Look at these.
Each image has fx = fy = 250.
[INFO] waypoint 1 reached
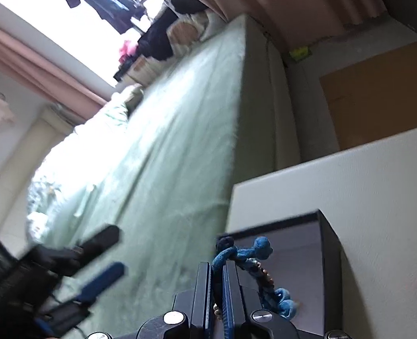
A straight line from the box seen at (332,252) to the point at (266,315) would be 12.5 cm long.
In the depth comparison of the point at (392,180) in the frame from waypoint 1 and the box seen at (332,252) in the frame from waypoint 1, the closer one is the box seen at (332,252) in the frame from waypoint 1.
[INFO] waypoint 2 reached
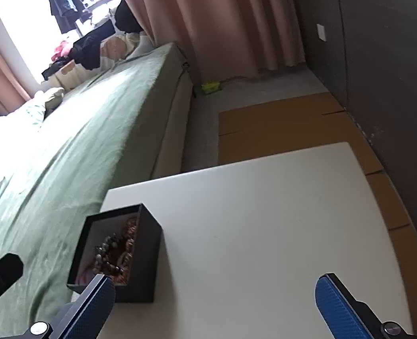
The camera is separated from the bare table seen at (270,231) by 28.3 cm.
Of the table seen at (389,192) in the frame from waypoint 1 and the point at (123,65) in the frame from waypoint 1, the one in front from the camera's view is the table seen at (389,192) in the frame from waypoint 1.
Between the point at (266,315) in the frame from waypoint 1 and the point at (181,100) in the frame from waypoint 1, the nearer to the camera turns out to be the point at (266,315) in the frame from waypoint 1.
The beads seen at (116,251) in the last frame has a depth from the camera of 30.3 cm.
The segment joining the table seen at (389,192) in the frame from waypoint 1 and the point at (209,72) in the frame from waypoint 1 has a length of 76.8 cm.
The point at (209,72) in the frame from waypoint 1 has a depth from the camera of 84.1 cm.
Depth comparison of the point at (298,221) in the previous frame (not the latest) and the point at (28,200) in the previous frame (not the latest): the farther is the point at (28,200) in the previous frame (not the latest).
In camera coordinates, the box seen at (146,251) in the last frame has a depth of 28.6 cm.
